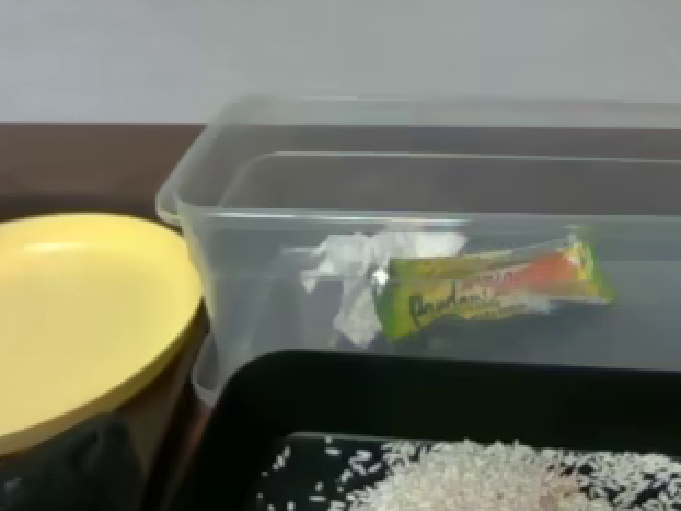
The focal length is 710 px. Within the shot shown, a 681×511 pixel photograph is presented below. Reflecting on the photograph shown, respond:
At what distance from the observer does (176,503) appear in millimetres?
265

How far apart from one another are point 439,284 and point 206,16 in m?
0.372

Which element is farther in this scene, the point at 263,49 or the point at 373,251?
the point at 263,49

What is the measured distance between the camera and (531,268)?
0.988ft

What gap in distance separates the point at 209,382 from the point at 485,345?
13.1cm

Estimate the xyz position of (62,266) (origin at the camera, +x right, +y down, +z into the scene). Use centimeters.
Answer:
(-16.0, 0.5, 45.5)

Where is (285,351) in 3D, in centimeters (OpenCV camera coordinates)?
(-2.1, 4.0, 31.2)

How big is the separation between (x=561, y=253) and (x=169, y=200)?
166 millimetres

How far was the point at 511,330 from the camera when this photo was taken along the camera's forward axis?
1.077 feet

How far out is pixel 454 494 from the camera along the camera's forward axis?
29.1cm

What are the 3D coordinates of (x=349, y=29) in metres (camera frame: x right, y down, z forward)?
(0.008, -0.182, 0.573)

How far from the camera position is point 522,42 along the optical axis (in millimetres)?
555

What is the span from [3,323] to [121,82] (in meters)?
0.282

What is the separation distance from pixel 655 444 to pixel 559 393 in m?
0.049

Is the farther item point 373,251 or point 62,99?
point 62,99

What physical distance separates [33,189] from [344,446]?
0.348 m

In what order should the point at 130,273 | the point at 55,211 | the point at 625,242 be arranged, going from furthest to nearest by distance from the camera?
1. the point at 55,211
2. the point at 130,273
3. the point at 625,242

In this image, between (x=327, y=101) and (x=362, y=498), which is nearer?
(x=362, y=498)

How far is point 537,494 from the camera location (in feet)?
0.937

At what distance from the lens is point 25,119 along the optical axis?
2.184ft

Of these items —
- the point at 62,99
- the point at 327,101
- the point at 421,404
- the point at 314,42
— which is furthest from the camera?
the point at 62,99

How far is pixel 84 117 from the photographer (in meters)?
0.656

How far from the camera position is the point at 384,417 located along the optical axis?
1.044ft
